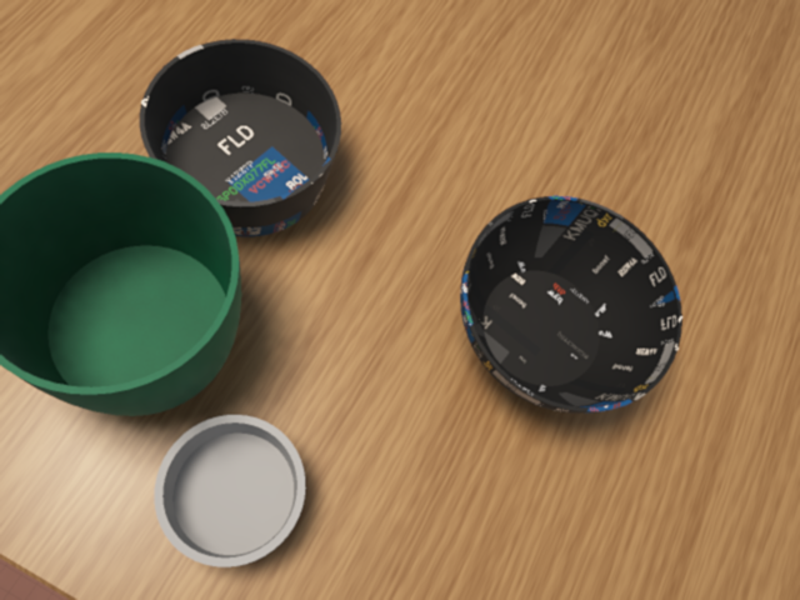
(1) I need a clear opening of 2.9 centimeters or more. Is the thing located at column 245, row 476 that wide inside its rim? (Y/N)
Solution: Y.
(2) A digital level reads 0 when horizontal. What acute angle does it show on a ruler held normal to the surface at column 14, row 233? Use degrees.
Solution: 2°.
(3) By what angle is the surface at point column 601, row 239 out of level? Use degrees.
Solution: 69°.
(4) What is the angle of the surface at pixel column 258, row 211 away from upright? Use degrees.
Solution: 5°.
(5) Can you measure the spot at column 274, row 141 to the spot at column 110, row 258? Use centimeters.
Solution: 10.8 centimeters.
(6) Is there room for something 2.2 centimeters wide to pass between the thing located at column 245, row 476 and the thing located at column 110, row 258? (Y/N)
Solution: N.
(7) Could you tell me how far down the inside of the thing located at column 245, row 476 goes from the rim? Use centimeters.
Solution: 2.2 centimeters.
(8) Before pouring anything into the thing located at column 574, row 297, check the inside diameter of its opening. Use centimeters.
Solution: 10.8 centimeters.
